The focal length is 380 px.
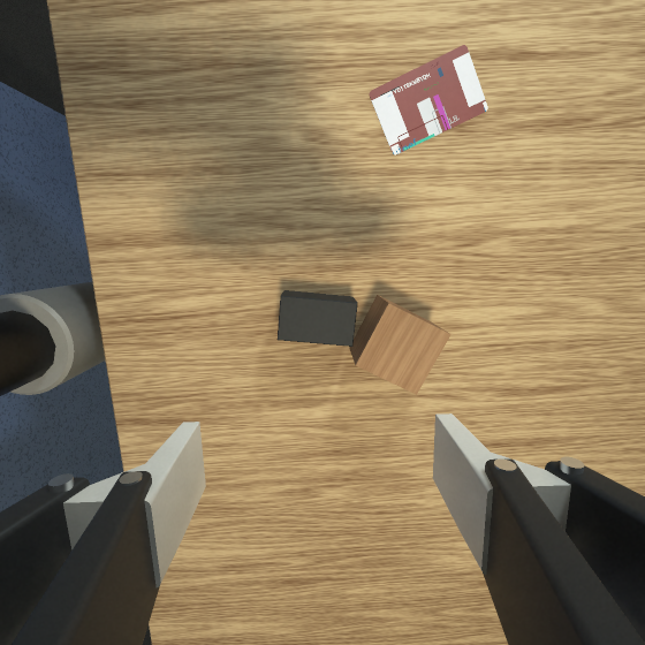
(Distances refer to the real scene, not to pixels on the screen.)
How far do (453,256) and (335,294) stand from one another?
110 millimetres

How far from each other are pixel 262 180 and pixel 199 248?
0.08 m

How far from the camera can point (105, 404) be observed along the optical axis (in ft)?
2.94

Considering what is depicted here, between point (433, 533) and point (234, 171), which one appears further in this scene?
point (433, 533)

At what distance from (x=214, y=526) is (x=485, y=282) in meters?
0.35

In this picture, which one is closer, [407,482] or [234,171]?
[234,171]

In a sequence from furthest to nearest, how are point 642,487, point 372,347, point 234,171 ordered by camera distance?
1. point 642,487
2. point 234,171
3. point 372,347

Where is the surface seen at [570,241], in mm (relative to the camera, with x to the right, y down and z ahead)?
(221, -72, 338)

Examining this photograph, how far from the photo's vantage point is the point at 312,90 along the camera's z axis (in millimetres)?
311

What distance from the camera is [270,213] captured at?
32.8cm

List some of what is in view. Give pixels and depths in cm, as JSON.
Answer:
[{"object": "box", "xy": [317, 318], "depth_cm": 30.5}, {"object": "card", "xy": [429, 100], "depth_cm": 31.3}, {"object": "block", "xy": [397, 344], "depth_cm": 29.6}]

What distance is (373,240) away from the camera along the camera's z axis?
1.097 feet

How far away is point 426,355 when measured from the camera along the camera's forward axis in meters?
0.30

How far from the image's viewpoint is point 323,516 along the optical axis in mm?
385

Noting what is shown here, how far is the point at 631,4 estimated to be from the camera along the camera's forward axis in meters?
0.30

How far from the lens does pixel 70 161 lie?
814 millimetres

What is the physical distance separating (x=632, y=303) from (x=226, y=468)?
41.3 cm

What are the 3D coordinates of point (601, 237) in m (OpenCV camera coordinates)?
(0.248, -0.075, 0.338)
